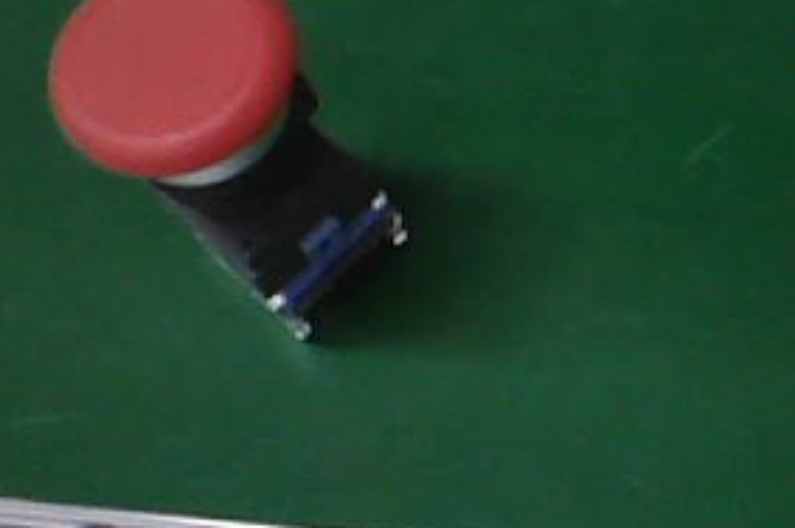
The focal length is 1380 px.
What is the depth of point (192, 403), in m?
0.266
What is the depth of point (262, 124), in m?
0.202
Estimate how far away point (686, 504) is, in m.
0.249
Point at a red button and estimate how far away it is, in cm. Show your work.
Pixel: (172, 60)
Opposite edges: (59, 123), (288, 8)
Apparent span = √((288 - 59)² + (123 - 8)²) = 256 px
True span ≈ 3.6 cm
Depth = focal length · true span / apparent span = 1380 · 3.6 / 256 = 19.4 cm
